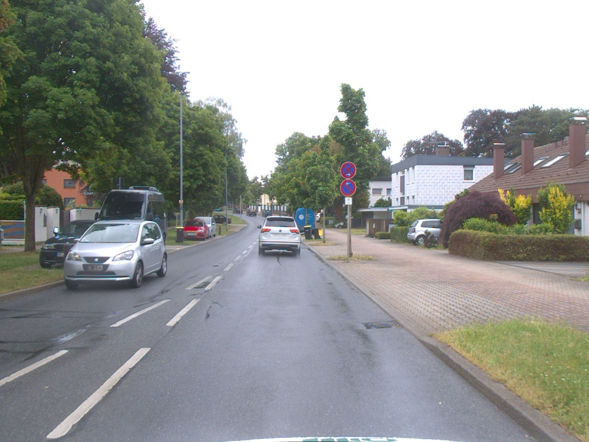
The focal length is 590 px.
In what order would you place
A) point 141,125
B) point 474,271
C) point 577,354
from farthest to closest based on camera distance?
point 141,125 > point 474,271 > point 577,354

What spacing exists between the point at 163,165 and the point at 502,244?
2194 centimetres

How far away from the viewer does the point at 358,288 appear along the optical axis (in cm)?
1319

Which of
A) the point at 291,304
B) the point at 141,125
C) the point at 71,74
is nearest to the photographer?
the point at 291,304

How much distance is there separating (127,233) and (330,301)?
7.21 meters

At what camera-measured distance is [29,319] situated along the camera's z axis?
31.1 feet

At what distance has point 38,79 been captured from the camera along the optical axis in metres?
19.6

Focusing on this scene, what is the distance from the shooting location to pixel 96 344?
7518 mm

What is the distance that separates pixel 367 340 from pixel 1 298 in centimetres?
757

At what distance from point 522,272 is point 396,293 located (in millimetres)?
5096

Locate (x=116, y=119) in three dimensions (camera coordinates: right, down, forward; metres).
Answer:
(-6.50, -3.54, 22.07)

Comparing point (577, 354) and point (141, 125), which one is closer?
point (577, 354)

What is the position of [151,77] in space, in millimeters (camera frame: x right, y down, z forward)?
(-5506, -5291, 23148)

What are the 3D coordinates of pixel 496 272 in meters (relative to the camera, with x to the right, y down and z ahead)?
(5.31, 1.28, 15.42)

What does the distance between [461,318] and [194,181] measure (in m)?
35.1

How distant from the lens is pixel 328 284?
549 inches

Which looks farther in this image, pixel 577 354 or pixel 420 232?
pixel 420 232

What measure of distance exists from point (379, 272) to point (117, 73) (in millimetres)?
11717

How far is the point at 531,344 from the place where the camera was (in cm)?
622

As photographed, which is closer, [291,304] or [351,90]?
[291,304]

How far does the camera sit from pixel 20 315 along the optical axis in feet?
32.5

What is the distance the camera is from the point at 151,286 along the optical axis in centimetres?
1405

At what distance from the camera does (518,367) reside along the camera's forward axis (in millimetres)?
5434
